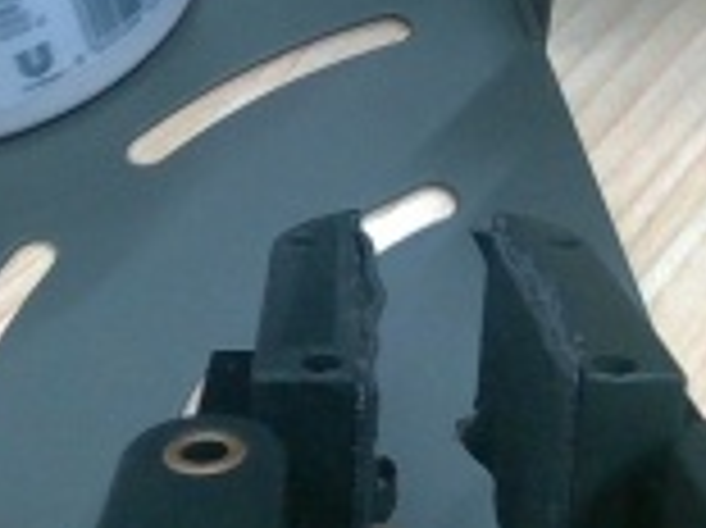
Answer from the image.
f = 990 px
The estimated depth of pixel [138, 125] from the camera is 0.172 m.
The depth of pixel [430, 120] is 0.169 m.
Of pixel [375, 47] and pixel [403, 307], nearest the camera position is pixel [403, 307].
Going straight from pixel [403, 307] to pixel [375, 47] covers 0.056 m.
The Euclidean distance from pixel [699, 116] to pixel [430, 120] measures 0.046 m.
